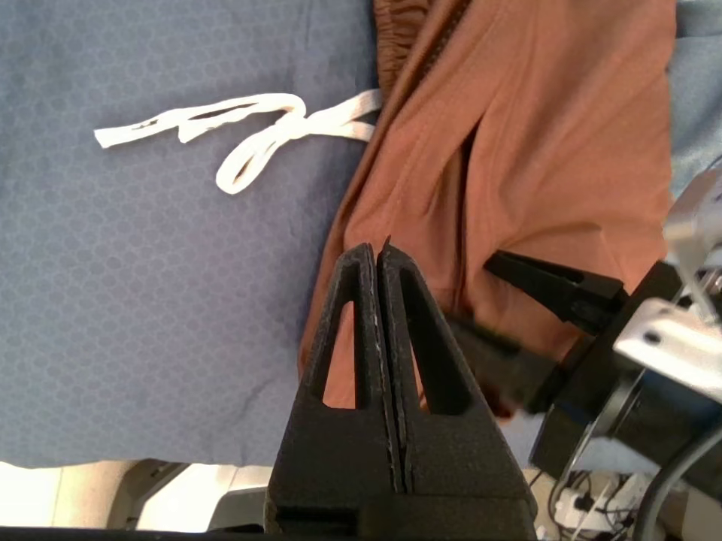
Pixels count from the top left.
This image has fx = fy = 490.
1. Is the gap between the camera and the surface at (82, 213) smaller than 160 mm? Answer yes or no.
no
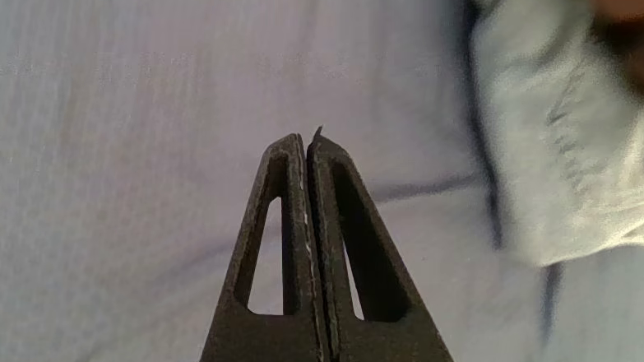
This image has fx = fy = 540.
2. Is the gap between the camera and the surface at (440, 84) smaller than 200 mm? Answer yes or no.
no
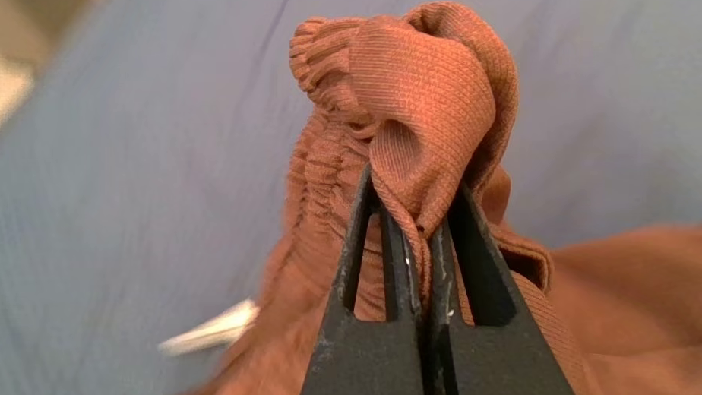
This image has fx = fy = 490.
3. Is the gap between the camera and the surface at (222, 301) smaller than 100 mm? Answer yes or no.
no
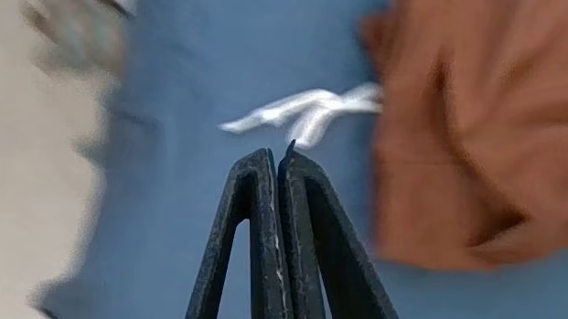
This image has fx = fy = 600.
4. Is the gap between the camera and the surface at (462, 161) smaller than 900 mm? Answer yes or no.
yes
